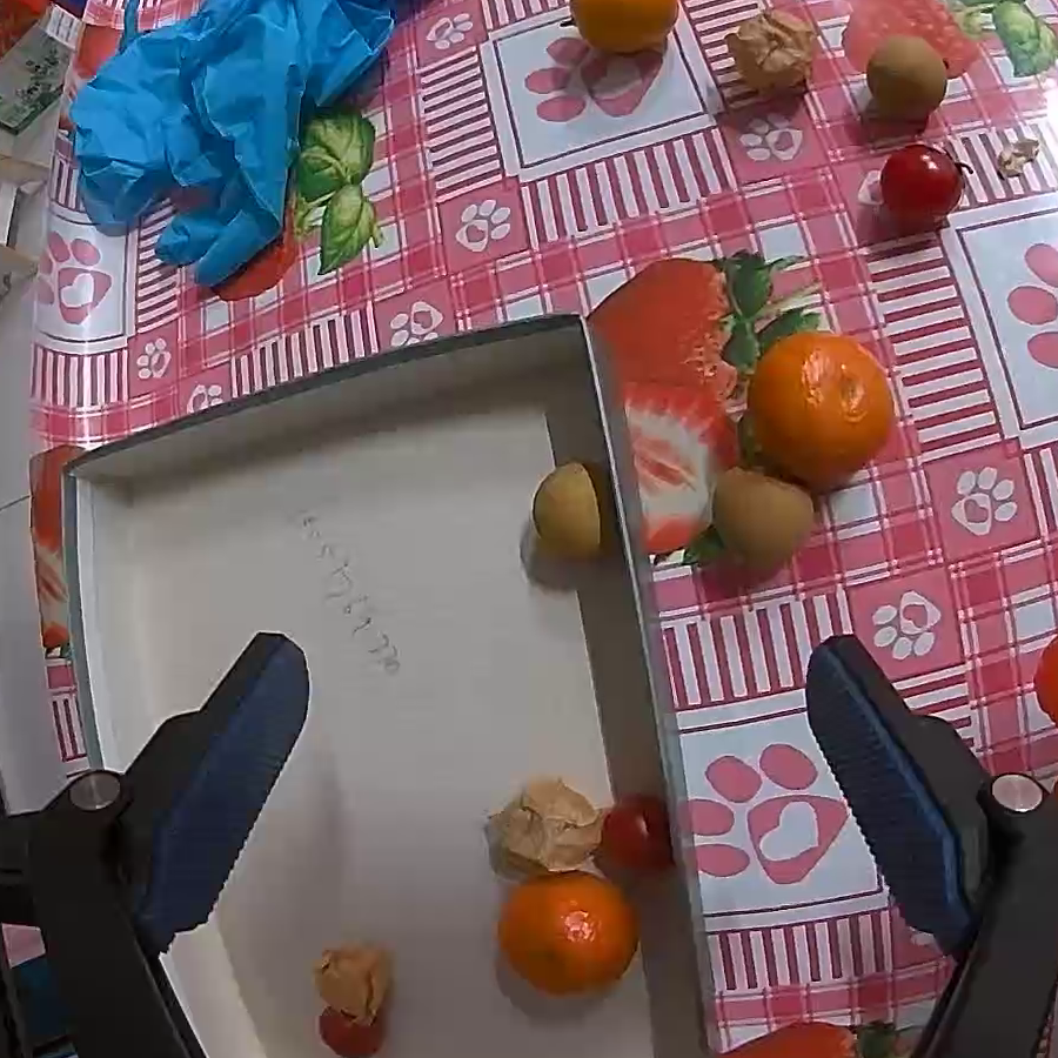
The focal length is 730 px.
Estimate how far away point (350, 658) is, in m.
0.22
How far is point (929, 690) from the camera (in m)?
0.17
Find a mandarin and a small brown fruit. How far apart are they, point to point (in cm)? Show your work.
Mandarin: at (818, 403), depth ≈ 16.2 cm
Small brown fruit: at (759, 515), depth ≈ 17.1 cm
Gap in the image plane ≈ 2.9 cm
Depth gap = 17.1 - 16.2 = 0.9 cm
Total distance = √(gap in the image plane² + depth gap²) = √(2.9² + 0.9²) = 3.0 cm
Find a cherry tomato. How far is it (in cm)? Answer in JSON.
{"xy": [923, 181], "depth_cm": 17.2}
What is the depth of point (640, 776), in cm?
18.9
